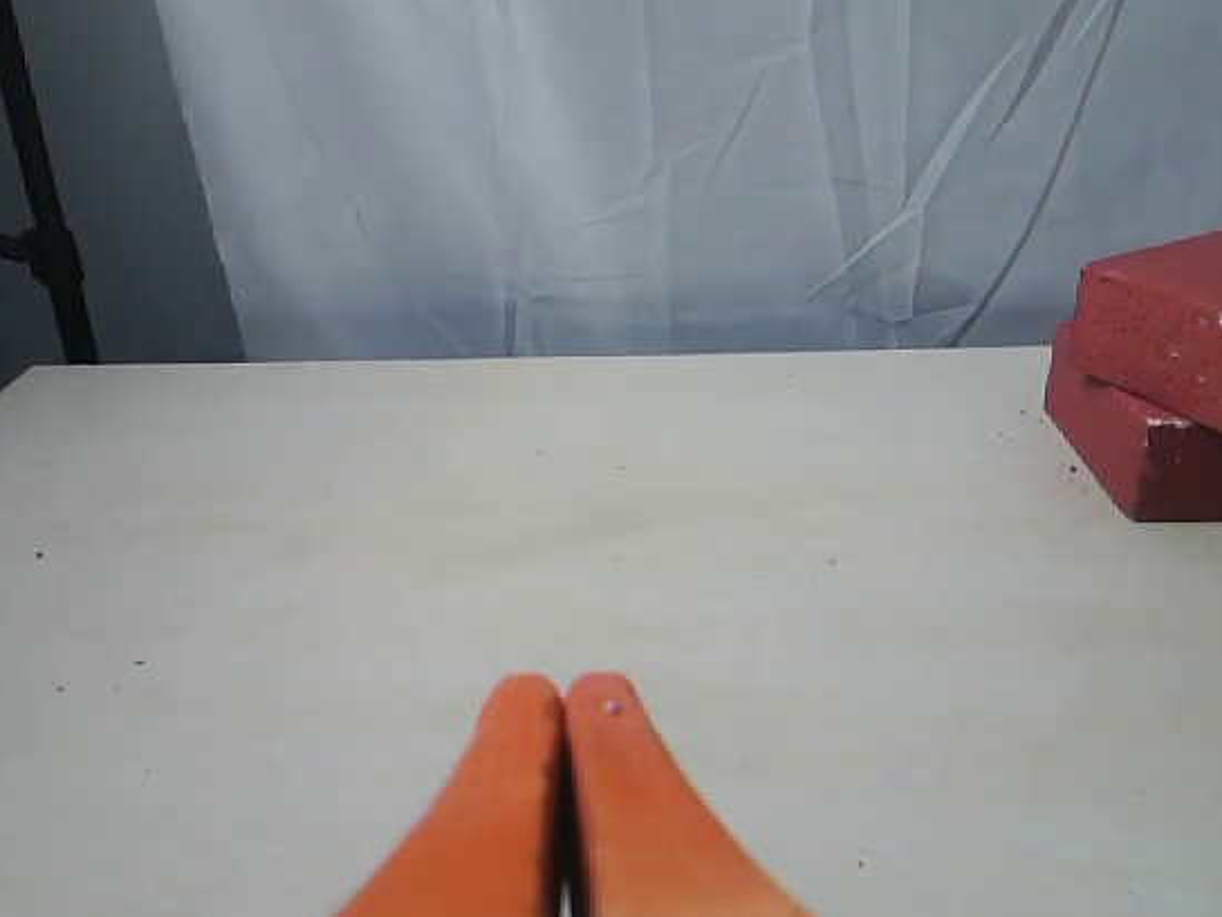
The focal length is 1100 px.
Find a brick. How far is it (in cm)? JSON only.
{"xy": [1164, 467], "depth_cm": 47.8}
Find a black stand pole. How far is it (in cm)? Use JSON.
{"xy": [48, 249], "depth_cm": 74.1}
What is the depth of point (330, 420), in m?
0.63
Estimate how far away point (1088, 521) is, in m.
0.50
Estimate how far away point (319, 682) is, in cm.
42.5
